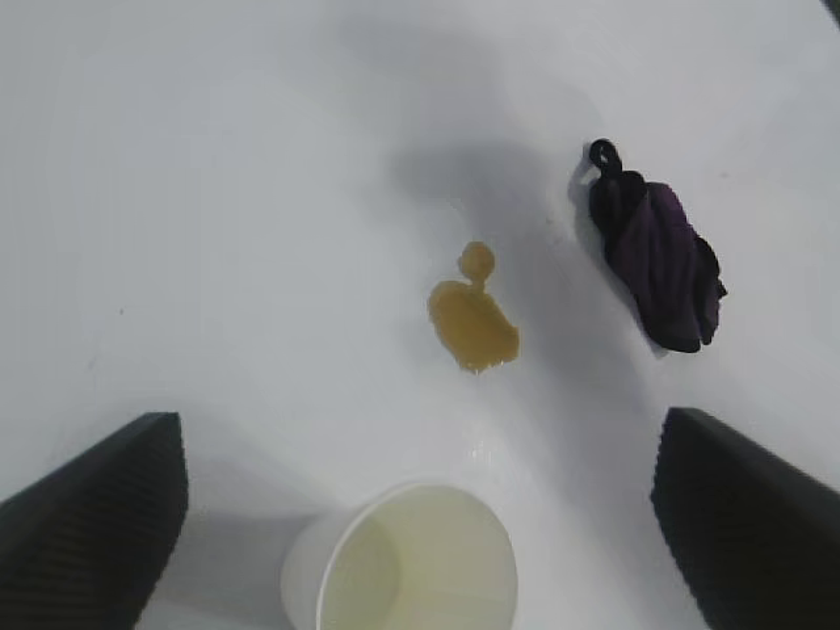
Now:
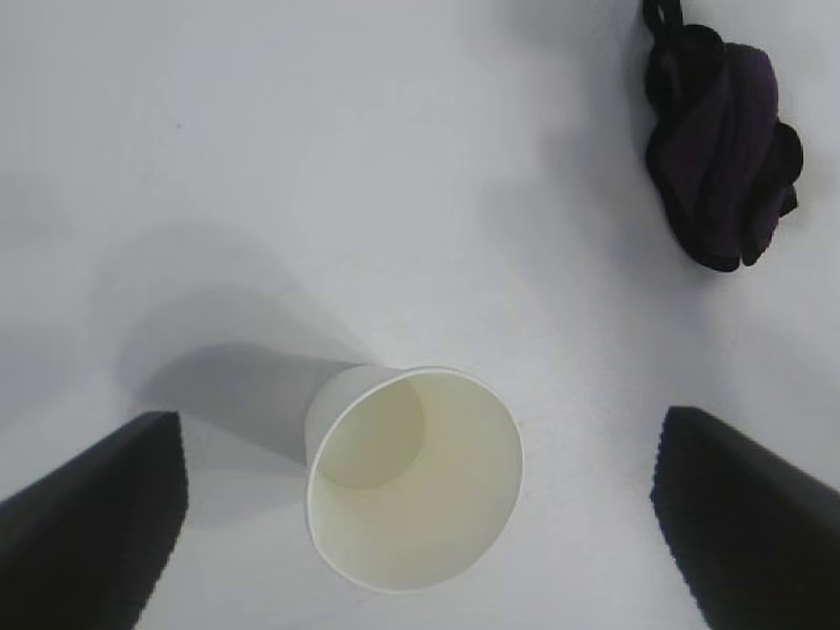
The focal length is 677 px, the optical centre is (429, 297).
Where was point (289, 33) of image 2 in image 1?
[216, 221]
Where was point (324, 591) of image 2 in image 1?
out of view
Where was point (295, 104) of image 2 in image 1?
[230, 279]
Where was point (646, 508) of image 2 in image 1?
[622, 608]
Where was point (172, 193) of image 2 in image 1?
[121, 376]
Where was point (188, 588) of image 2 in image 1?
out of view
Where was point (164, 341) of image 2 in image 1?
hidden
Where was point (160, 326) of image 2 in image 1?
hidden
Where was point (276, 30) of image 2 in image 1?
[204, 220]
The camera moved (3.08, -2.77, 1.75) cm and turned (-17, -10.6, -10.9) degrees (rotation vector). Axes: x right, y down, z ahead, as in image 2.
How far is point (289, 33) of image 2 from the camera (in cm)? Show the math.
In image 1: (216, 221)
Lens distortion: small
Without the rotation = (216, 221) rotated by (17, 10.6, 10.9) degrees = (374, -18)
Shift in x = 374 - 289 = 85 px
Pixels from centre = 374 - 429 = -55 px
Depth = (focal length * move right - pixels from centre * move ahead) / shift = (677 * 3.08 - (-55) * 1.75) / 85 = (2085.16 - (-96.25)) / 85 = 2181.41 / 85 = 25.7 cm
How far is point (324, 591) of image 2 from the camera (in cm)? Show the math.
In image 1: out of view, so can't triangulate
Depth ≈ 27.2 cm
